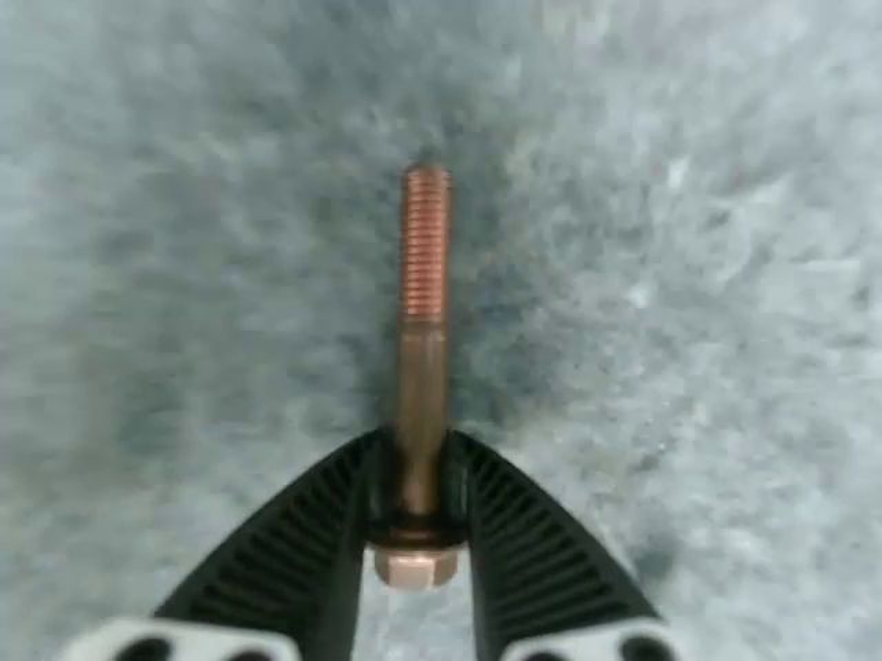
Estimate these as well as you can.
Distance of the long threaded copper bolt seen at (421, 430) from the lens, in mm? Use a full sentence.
The range from the camera to the long threaded copper bolt seen at (421, 430) is 117 mm.
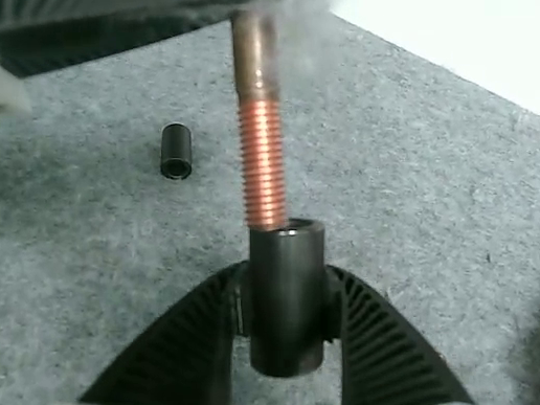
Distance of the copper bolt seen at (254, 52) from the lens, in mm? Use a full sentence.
The range from the camera to the copper bolt seen at (254, 52) is 112 mm.
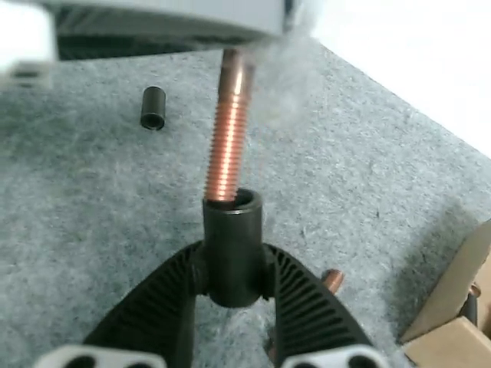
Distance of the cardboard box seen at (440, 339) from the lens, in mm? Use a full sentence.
The range from the camera to the cardboard box seen at (440, 339) is 182 mm.
